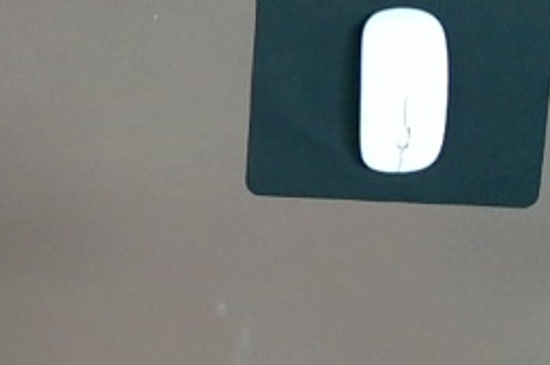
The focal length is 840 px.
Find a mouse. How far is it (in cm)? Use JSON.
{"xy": [402, 93], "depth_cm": 56.3}
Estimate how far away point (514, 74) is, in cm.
57.2
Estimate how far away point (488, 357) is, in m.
0.60
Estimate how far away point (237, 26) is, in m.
0.57
